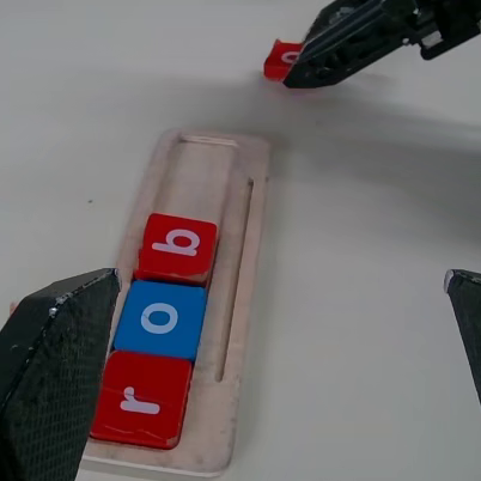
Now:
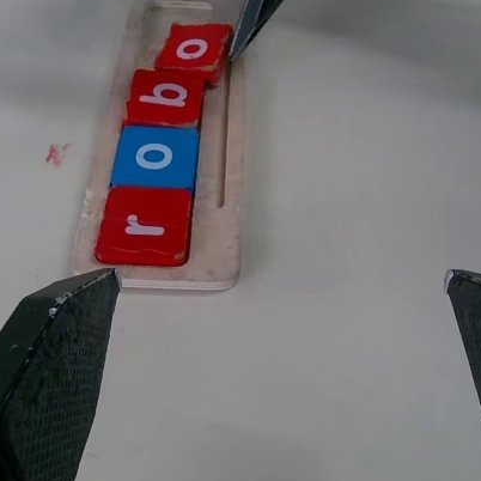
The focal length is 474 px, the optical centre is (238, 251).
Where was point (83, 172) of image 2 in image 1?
hidden
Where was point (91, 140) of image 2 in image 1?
hidden
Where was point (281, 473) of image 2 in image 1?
out of view
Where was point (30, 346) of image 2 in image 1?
on the gripper
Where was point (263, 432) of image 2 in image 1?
out of view
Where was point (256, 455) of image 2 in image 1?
out of view
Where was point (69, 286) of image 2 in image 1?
on the gripper
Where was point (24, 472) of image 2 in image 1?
on the gripper
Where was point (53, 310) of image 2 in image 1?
on the gripper
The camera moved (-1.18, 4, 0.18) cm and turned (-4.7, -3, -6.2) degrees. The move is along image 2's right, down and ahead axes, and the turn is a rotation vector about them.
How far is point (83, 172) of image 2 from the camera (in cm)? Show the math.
In image 1: hidden, so can't triangulate
Depth by eye: about 19.1 cm
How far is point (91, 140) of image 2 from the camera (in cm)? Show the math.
In image 1: hidden, so can't triangulate
Depth by eye: about 20.0 cm
